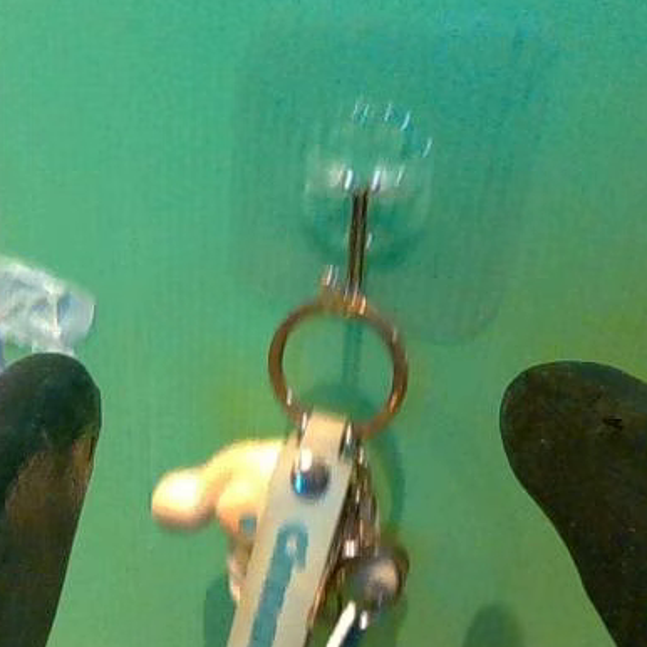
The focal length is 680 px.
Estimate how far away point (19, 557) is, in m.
0.07
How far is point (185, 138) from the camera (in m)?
0.15
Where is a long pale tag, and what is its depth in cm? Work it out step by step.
Position in the image: (310, 480)
Edges: (246, 573), (319, 593)
Size in pixels = sqrt((319 - 246)^2 + (593 - 573)^2) = 76 px
True size: about 1.4 cm
Depth = focal length * true size / size in pixels = 680 * 1.4 / 76 = 12.5 cm
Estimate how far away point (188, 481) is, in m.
0.14
